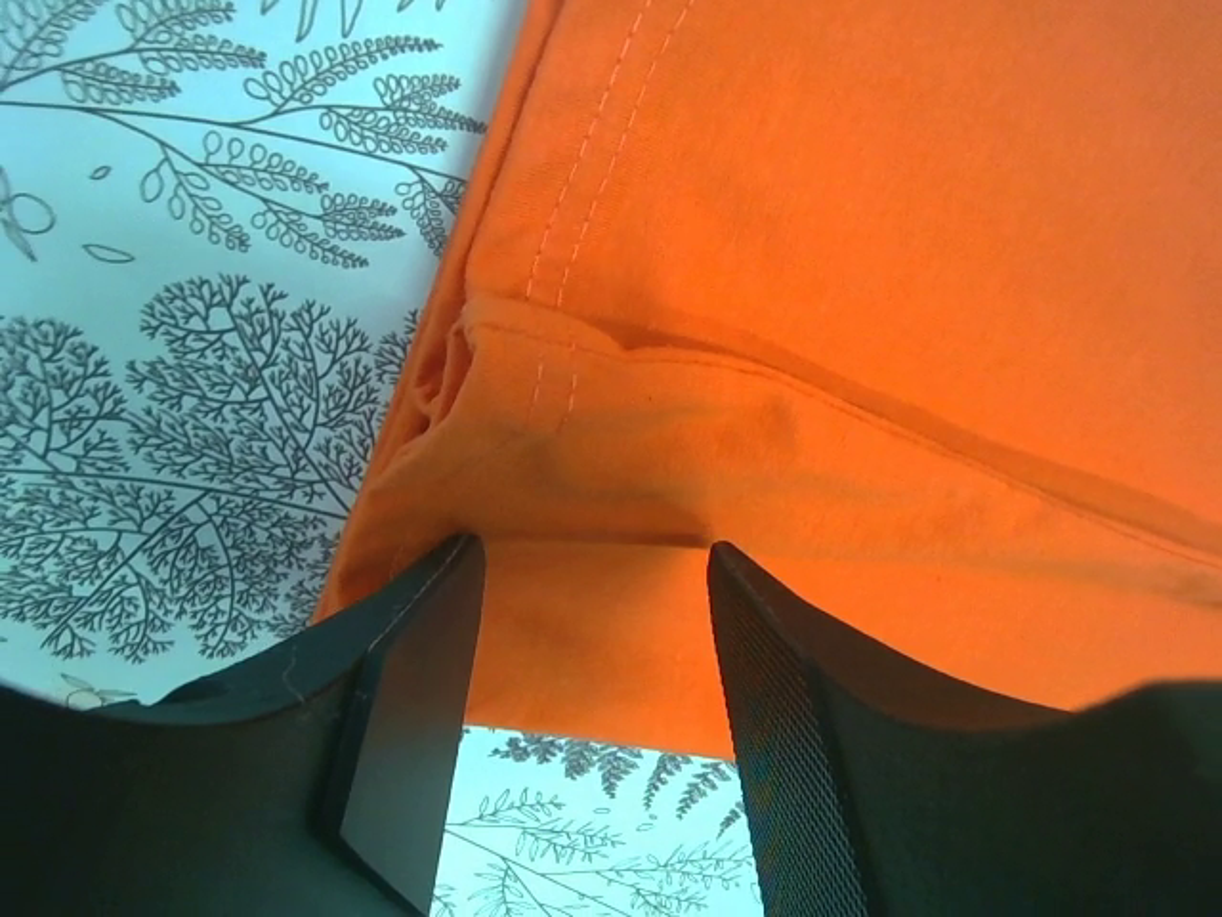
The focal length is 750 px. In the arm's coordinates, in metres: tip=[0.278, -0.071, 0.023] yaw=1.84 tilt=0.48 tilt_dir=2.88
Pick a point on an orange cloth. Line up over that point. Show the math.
Orange cloth: at (837, 287)
Where the gripper would land: (581, 539)
Error right in the image ≈ 0.051 m
Error up in the image ≈ 0.049 m
Image right, in the arm's axes = (cos(yaw), sin(yaw)) = (cos(1.84), sin(1.84)) = (-0.266, 0.964)
Image up, in the arm's axes = (-sin(yaw), cos(yaw)) = (-0.964, -0.266)
Move = error right × image right + error up × image up = 0.051 × (-0.266, 0.964) + 0.049 × (-0.964, -0.266) = (-0.061, 0.036) m
Goal = tip + move = (0.278, -0.071) + (-0.061, 0.036) = (0.217, -0.035) m
Distance to move = √((-0.061)² + 0.036²) = 0.071 m
Lined up already (within 0.02 m)? 0.071 ≥ 0.02, so no
